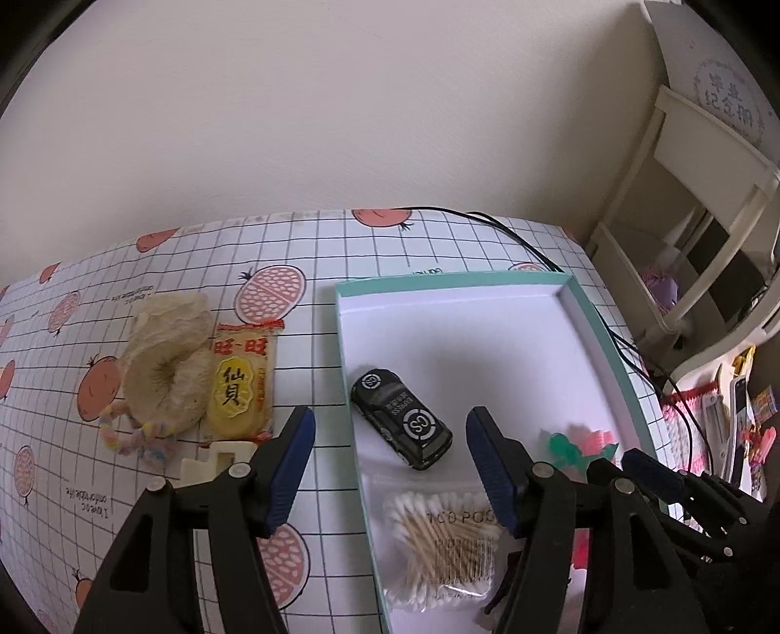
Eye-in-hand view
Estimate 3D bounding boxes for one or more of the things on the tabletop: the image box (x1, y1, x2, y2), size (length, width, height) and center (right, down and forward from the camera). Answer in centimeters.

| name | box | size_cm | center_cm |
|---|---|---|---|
| yellow snack packet | [206, 320, 284, 439] | [8.3, 4.9, 2.6] | [-9.6, 4.2, 18.4] |

